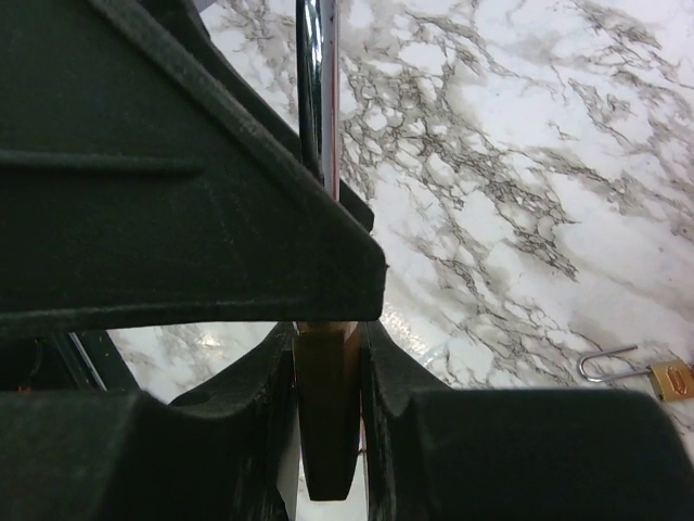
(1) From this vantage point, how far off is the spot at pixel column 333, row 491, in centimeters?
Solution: It's 12.4 cm away.
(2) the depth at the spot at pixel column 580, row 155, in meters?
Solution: About 0.419 m.
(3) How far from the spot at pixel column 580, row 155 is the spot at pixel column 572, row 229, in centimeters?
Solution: It comes to 8.0 cm.
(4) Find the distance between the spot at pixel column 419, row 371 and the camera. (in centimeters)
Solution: About 8.9 cm.
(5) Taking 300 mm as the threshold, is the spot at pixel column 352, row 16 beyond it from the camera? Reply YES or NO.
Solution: YES.
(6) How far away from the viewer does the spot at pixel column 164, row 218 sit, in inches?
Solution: It's 2.5 in away.
